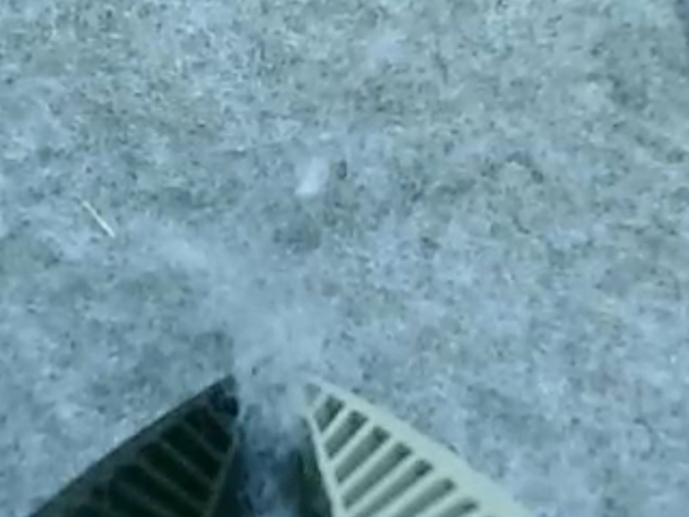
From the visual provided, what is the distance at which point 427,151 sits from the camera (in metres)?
0.132

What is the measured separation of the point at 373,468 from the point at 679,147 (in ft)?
0.205

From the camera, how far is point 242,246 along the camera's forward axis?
131 mm

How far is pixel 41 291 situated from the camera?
131 mm

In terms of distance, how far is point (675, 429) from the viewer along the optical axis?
130 mm

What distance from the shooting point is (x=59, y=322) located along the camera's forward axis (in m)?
0.131

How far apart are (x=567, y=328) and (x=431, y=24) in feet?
0.148

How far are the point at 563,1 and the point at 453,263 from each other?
39mm

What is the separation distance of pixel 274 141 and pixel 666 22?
2.20 inches

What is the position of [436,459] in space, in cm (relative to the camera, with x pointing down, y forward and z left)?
(2.2, 10.5, -1.0)

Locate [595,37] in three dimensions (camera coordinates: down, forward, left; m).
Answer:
(-0.030, 0.133, -0.034)

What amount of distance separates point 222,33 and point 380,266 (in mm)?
39

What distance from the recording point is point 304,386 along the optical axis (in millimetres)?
130

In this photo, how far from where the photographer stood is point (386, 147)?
0.132m

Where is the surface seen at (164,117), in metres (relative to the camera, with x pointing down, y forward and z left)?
(-0.019, 0.132, 0.025)

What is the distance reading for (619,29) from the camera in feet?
0.435

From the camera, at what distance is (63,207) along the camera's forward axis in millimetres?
132

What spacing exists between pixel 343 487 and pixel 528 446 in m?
0.036
